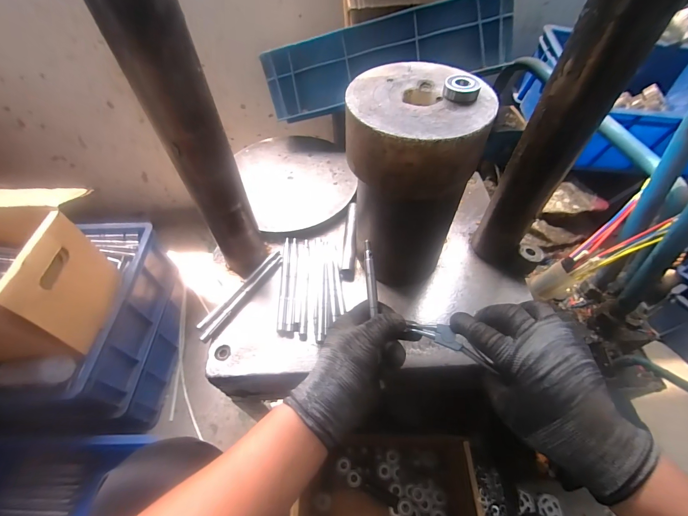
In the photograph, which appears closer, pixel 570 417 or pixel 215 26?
pixel 570 417

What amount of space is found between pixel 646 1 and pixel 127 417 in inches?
37.55

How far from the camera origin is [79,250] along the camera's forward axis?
55.7 centimetres

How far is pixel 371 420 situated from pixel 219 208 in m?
0.579

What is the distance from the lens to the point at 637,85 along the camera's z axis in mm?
713

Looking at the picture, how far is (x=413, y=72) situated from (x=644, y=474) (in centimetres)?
40.2

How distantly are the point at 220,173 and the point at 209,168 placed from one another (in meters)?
0.015

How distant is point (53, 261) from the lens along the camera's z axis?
1.669 ft

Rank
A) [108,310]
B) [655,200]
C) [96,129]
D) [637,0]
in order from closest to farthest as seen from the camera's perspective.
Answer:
[637,0]
[655,200]
[108,310]
[96,129]

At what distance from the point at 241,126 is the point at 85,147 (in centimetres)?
47.7

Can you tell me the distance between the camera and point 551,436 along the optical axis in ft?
0.849

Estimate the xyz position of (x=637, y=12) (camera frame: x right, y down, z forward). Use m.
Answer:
(0.224, -0.187, 0.243)

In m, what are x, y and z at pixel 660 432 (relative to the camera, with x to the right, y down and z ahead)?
(0.710, 0.390, 0.714)

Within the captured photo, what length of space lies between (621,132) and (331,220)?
455mm

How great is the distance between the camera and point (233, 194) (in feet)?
1.297

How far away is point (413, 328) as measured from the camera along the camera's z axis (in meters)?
0.344

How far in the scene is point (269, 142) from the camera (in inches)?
25.78

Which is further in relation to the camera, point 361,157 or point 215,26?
point 215,26

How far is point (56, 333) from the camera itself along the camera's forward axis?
0.511 m

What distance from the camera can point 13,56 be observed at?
2.460ft

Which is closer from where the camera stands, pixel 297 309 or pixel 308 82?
pixel 297 309

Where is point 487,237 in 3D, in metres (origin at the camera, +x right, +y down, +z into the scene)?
(0.214, -0.030, 0.475)

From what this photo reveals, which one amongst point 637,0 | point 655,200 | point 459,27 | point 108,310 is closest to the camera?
point 637,0
